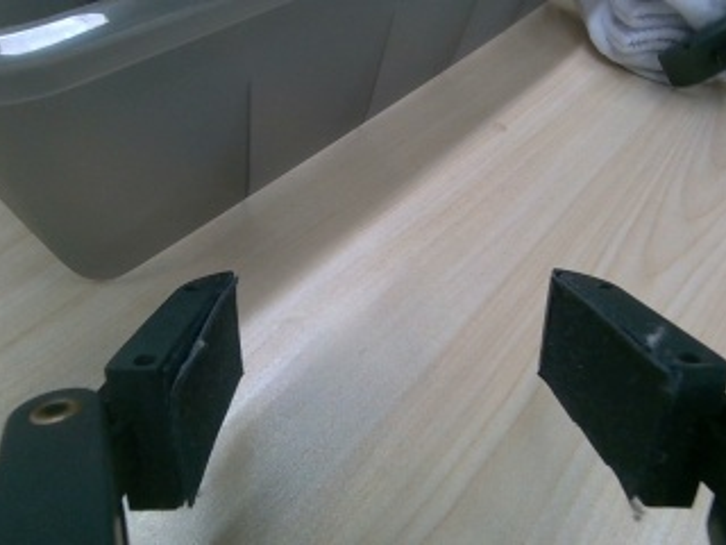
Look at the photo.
Estimate depth: the point at <647, 255>.
Around 19 cm.
The point at <563, 173> is how far from the camera?
Around 20 cm.
checking depth order, the point at <293, 391> or the point at <141, 157> nearer the camera?
The point at <141, 157>.
Tell me the distance from the viewpoint to the point at <486, 480>.
Around 13 cm.
